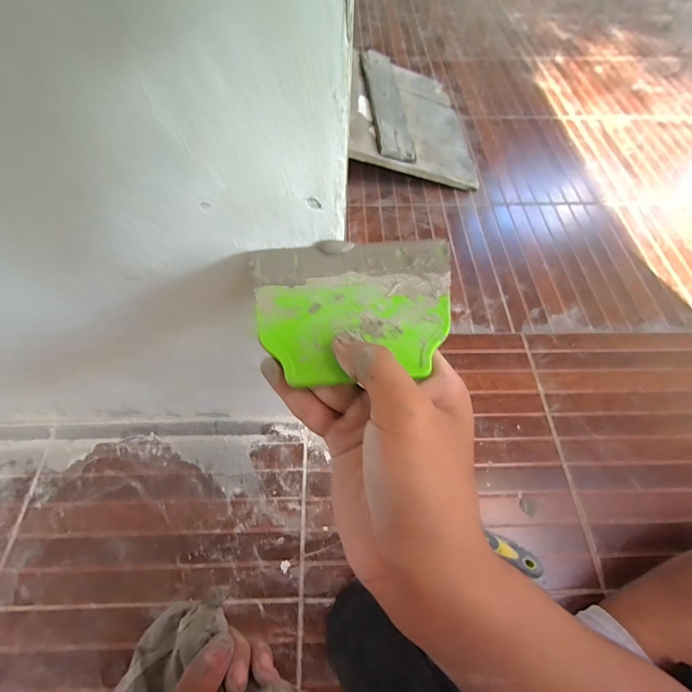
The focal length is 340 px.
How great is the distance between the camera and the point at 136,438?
0.54 meters

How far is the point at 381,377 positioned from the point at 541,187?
1.01 meters

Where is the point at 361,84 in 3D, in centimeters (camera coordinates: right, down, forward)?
(4.1, -70.3, 91.8)

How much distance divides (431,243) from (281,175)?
0.338ft

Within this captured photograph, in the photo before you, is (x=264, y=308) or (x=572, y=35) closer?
(x=264, y=308)

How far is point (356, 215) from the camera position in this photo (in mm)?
828

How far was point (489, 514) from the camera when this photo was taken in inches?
19.59

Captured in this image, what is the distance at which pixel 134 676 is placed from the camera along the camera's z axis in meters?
0.21

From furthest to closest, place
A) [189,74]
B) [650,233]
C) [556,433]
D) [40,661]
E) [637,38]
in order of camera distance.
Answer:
1. [637,38]
2. [650,233]
3. [556,433]
4. [40,661]
5. [189,74]

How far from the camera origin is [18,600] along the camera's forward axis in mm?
436

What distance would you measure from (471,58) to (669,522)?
1.48m

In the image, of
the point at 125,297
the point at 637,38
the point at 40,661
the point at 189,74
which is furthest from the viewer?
the point at 637,38

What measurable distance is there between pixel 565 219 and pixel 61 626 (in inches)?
46.50

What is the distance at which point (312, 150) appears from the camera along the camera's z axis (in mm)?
173

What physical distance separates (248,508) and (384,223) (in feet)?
2.20

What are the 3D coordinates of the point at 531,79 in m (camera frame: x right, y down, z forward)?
(0.619, -0.890, 1.142)

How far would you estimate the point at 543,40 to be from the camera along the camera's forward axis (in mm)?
1275

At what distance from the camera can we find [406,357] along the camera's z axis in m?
0.17

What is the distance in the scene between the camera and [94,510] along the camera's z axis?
486 millimetres

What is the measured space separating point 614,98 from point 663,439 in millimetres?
1140

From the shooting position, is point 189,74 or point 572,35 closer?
point 189,74

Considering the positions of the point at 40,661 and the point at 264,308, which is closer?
the point at 264,308

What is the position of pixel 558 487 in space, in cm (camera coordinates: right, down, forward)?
(32.2, 21.4, 51.8)
